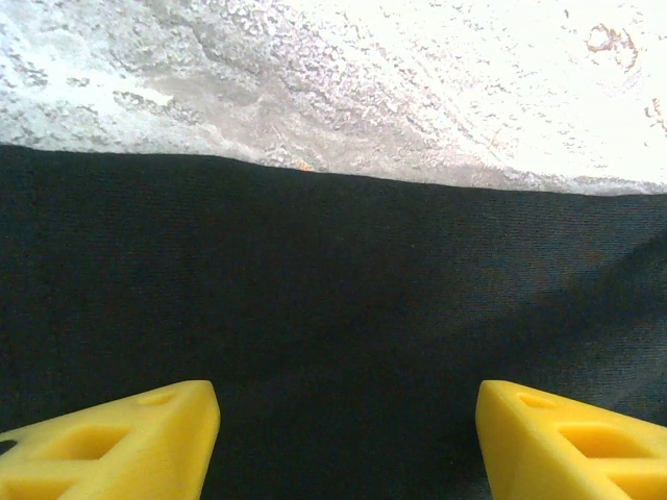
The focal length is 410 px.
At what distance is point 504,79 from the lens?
0.367 ft

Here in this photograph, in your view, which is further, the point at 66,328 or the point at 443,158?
the point at 443,158

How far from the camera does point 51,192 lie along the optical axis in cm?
8.0

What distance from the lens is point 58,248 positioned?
0.263ft

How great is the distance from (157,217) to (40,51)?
3.8 cm

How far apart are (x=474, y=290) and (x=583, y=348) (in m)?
0.037

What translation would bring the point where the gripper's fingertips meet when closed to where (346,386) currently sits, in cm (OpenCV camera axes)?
(0.1, -0.2, 0.5)

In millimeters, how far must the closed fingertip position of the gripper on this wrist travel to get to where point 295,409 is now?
12

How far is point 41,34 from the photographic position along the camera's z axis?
7.7 cm

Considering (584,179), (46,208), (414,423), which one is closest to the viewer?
(46,208)

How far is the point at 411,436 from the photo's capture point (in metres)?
0.101

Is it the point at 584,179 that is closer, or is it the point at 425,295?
the point at 425,295

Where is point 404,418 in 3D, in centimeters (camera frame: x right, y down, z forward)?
(1.6, 4.1, 10.1)

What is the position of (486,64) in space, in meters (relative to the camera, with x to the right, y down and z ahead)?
(0.040, -0.050, 0.109)

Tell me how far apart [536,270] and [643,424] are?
0.051 m

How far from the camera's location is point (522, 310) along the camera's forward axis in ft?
0.365

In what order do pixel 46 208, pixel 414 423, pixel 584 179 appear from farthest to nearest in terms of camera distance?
pixel 584 179, pixel 414 423, pixel 46 208

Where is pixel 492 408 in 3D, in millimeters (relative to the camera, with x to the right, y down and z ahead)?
(32, 33, 84)

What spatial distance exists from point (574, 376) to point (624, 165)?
7.1 centimetres

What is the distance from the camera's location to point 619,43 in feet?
0.406

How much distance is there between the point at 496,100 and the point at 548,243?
4.3cm

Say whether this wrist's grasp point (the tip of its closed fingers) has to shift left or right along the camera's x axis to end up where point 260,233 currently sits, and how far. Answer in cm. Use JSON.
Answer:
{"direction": "left", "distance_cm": 1.9}

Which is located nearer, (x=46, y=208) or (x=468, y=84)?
(x=46, y=208)

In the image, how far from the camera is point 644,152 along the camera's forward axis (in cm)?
13.3

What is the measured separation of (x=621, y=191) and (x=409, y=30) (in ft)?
0.287

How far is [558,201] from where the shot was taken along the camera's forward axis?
0.118 metres

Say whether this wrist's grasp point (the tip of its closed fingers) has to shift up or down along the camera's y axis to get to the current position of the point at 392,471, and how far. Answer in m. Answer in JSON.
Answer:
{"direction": "down", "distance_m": 0.019}
